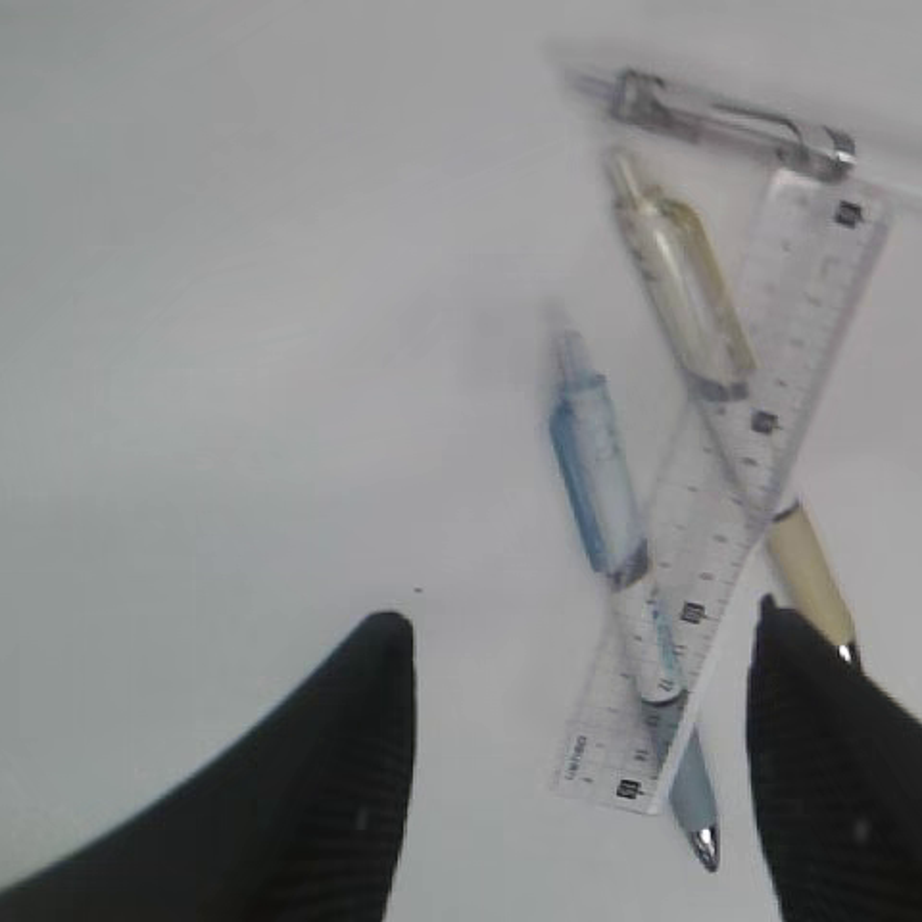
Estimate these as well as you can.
Query: Should the jaws be shifted right to match up with the white pen @ 874,166? True or false?
Result: true
Query: How far away along the pointing direction is the yellow pen @ 686,289 from the gripper fingertips? (Unit: centimetres) Answer in a sentence.
Result: The approach-axis offset between the TCP and the yellow pen @ 686,289 is 10.7 cm.
Query: Tell me whether the jaws would still fall short of the ruler @ 738,500 once pushed 20 cm along their axis. True or false?
Result: false
Query: am i left of the yellow pen @ 686,289
True or false?
Result: true
Query: Give the distance from the end effector fingertips to the blue pen @ 598,473. (Unit: centimetres) Tell me briefly.
Result: Distance from the fingertips to the blue pen @ 598,473: 10.7 cm.
Query: How far does the hand have to reach forward to get level with the white pen @ 874,166? (Unit: centimetres) Answer in a sentence.
Result: Measured along the approach axis, the fingertips are short of the white pen @ 874,166 by 11.6 cm.
Query: Tell me if the ruler @ 738,500 is further right than the fingers. True or false?
Result: true
